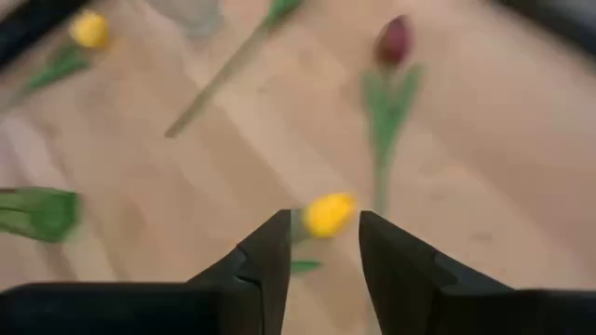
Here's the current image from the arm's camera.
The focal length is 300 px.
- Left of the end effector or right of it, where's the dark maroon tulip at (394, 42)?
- right
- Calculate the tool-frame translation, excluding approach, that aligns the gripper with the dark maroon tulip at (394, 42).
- right 8.6 cm, then up 7.0 cm
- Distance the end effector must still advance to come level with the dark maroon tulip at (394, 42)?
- approx. 23.7 cm
